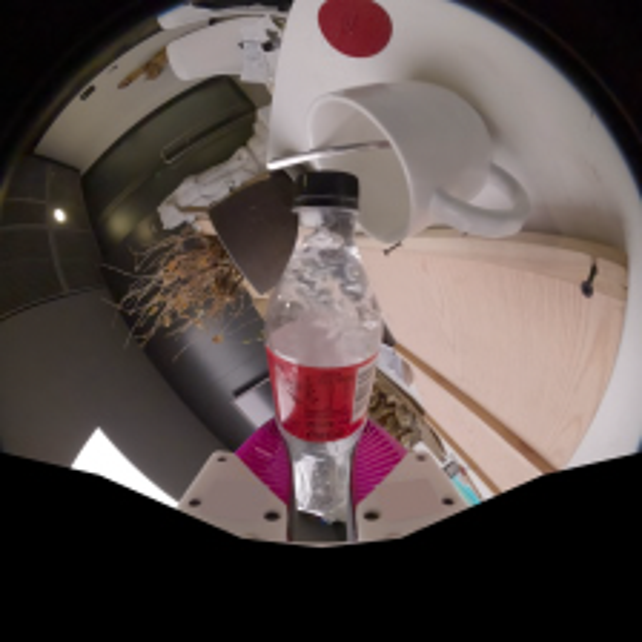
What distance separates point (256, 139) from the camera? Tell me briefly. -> Depth: 1.73 metres.
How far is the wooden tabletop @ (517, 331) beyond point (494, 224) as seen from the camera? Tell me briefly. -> By about 0.09 metres.
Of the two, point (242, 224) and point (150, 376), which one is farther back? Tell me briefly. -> point (150, 376)
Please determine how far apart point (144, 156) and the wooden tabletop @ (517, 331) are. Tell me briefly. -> Just about 3.69 metres.
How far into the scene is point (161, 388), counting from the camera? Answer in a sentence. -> I'd estimate 2.35 metres.
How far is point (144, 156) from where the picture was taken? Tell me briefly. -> Estimated at 1.98 metres.
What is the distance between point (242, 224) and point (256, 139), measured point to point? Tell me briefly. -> Roughly 2.01 metres.
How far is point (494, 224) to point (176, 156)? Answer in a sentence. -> My estimate is 3.36 metres.
